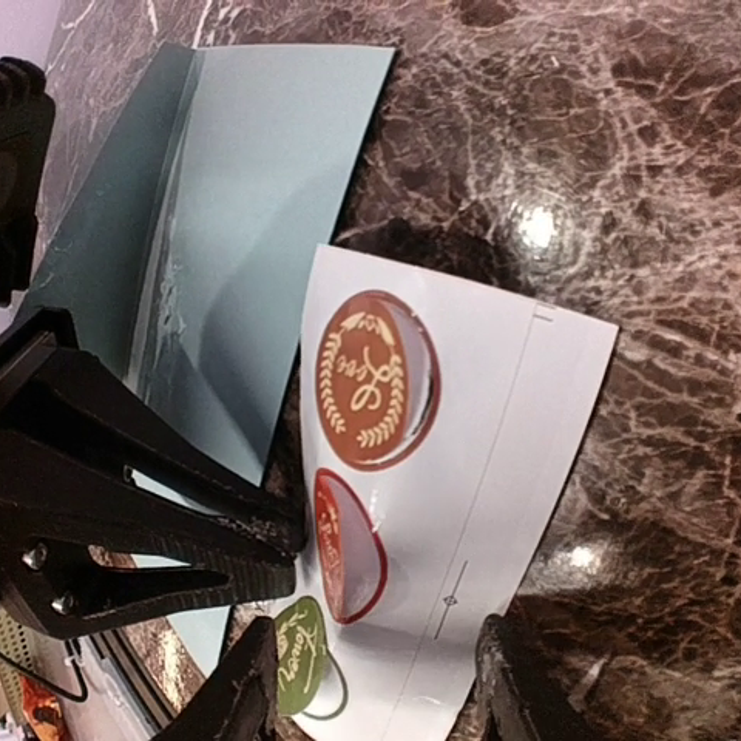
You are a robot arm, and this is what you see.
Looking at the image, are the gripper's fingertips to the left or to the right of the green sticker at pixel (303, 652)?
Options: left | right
right
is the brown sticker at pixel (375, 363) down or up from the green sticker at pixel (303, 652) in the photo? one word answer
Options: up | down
up
